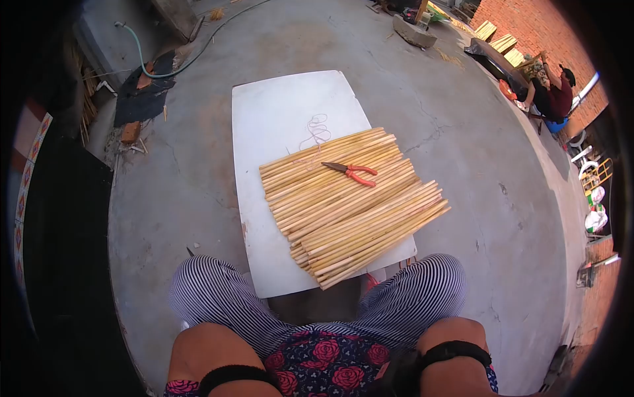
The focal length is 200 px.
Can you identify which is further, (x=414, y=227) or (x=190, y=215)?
(x=190, y=215)

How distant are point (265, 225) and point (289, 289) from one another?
17.0 centimetres

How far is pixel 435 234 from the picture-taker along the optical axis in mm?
712

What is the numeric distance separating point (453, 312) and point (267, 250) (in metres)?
0.430

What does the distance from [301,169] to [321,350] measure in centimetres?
42.9

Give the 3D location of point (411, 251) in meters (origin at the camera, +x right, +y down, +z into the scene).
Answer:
(0.259, 0.122, 0.504)

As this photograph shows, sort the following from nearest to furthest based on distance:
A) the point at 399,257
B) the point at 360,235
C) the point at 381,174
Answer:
the point at 360,235
the point at 399,257
the point at 381,174

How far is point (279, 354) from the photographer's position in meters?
0.263

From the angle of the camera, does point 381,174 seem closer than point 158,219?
Yes

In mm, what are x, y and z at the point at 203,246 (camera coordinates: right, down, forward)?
(-416, 146, 655)

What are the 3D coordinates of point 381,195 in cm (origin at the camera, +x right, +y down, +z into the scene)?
(17.6, -2.8, 53.0)

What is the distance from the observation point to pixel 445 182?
773 mm

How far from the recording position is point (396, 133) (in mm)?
844

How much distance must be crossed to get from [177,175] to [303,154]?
1.877ft

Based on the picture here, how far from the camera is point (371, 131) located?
59.0 cm

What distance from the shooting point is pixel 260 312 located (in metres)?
0.339

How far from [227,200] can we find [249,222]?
0.863 ft

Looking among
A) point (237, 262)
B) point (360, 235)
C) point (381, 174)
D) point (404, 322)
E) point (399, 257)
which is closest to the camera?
point (404, 322)

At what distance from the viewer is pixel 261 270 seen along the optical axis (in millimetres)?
469

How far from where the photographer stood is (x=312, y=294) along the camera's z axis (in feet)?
2.112

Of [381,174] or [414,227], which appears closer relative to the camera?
[414,227]

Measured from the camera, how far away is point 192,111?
0.794m

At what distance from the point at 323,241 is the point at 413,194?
26.9 cm
